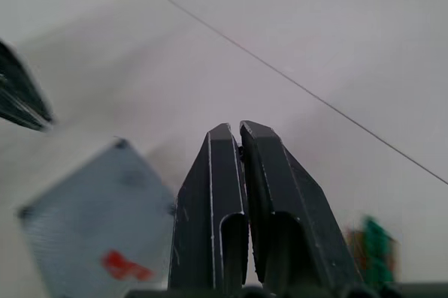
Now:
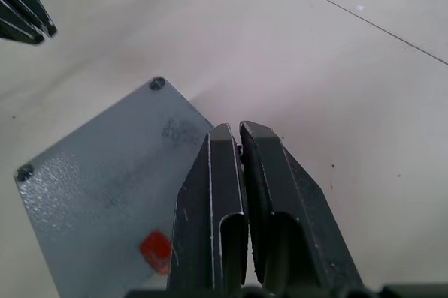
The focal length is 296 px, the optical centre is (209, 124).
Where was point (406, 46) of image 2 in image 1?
[318, 99]
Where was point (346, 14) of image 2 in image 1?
[275, 72]
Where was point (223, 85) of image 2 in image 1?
[175, 134]
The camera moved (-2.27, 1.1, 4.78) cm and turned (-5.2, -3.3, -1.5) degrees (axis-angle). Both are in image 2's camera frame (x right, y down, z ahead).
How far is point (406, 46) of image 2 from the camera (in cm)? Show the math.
Match in image 1: (318, 99)
Lens distortion: small
With the camera's turn undone = (318, 99) rotated by (5.2, 3.3, 1.5) degrees = (340, 74)
Disparity in x = 340 - 406 = -66 px
Pixels from centre = 340 - 209 = 131 px
Depth = (focal length * move right - pixels from centre * move ahead) / disparity = (296 * (-2.27) - 131 * 4.78) / (-66) = (-671.92 - 626.18) / (-66) = -1298.1 / (-66) = 19.7 cm
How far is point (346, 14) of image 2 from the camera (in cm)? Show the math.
Match in image 1: (275, 72)
Lens distortion: small
With the camera's turn undone = (275, 72) rotated by (5.2, 3.3, 1.5) degrees = (296, 45)
Disparity in x = 296 - 346 = -50 px
Pixels from centre = 296 - 209 = 87 px
Depth = (focal length * move right - pixels from centre * move ahead) / disparity = (296 * (-2.27) - 87 * 4.78) / (-50) = (-671.92 - 415.86) / (-50) = -1087.78 / (-50) = 21.8 cm
